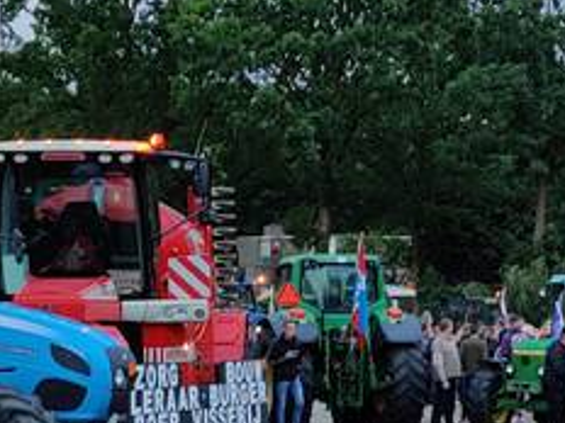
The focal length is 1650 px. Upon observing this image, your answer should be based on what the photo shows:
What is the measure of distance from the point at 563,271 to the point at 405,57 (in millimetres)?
9272

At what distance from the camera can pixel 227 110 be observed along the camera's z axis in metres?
48.8

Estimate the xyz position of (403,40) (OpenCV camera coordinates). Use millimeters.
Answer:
(3549, -5091, 50087)

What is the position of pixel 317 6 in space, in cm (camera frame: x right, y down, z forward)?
(99, -595, 4856)

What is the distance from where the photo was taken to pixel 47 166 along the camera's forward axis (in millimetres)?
14241

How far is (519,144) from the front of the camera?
54152mm

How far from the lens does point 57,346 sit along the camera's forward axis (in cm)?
1189

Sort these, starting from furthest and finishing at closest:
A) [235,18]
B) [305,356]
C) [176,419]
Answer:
[235,18] > [305,356] > [176,419]

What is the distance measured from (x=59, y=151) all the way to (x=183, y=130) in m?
36.9

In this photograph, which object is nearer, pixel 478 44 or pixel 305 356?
pixel 305 356

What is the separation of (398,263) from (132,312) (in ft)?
138

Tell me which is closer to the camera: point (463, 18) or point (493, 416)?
point (493, 416)

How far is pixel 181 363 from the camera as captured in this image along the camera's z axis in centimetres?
1379

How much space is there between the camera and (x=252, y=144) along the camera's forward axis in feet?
165

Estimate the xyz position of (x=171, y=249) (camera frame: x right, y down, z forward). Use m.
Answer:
(-0.97, 0.33, 14.46)

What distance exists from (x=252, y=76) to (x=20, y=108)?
7125mm

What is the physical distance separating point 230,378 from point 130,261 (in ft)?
5.62

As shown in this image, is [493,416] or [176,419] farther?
[493,416]

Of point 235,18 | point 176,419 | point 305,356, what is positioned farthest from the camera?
point 235,18

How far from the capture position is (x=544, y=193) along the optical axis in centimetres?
5721

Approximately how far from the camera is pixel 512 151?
54085 millimetres

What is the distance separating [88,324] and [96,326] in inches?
4.8

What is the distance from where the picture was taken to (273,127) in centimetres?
4894
